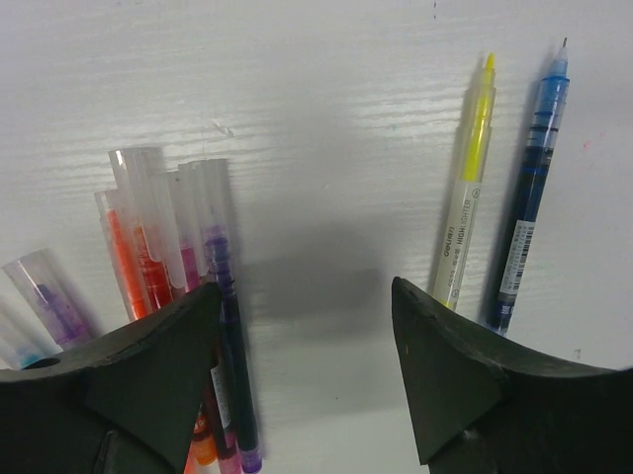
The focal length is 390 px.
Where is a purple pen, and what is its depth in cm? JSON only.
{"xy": [32, 274], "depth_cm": 16.0}
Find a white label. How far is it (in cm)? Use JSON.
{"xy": [524, 231], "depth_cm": 15.0}
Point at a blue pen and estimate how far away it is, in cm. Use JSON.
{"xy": [552, 93], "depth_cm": 14.2}
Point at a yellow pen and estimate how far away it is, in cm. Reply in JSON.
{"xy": [458, 231], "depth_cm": 15.2}
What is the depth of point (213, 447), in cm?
17.5
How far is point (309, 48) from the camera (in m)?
0.143
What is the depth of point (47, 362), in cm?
7.7
